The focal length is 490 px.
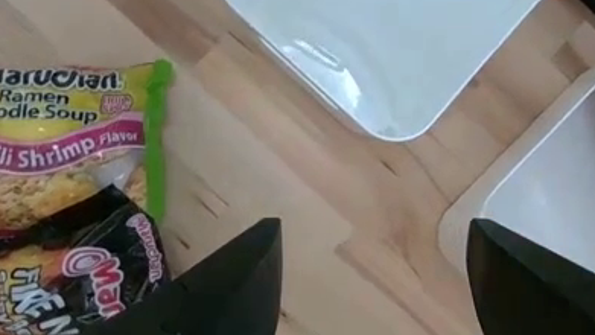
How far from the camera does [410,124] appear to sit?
25.7cm

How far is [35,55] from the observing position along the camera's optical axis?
33.2 cm

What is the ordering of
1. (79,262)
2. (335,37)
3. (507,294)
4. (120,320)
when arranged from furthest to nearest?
(335,37) → (79,262) → (507,294) → (120,320)

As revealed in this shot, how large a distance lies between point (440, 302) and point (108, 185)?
0.735 feet

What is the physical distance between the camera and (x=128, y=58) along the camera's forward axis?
33.4 centimetres

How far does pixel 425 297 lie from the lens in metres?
0.33

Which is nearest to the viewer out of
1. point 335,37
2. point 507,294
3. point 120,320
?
point 120,320

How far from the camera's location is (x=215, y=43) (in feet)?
1.10

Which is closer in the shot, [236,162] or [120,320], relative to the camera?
[120,320]

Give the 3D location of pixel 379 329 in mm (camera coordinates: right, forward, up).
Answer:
(55, 328, -108)

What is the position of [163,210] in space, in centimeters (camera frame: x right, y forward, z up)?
(-8.4, 31.8, -2.7)

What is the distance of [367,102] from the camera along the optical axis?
32.8 centimetres

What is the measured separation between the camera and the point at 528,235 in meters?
0.33

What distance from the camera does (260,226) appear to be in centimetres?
10.6

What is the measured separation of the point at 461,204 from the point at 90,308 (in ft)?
0.76

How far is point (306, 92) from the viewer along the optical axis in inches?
13.17

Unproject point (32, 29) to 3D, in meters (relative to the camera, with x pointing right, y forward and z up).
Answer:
(-0.174, 0.333, 0.091)

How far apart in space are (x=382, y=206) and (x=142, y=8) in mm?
209

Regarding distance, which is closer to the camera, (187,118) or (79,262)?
(79,262)

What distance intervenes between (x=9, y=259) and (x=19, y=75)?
0.11 meters

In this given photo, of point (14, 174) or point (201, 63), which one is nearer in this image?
point (14, 174)

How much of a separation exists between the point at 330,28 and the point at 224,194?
13.2 cm

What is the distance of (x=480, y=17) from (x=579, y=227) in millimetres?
161
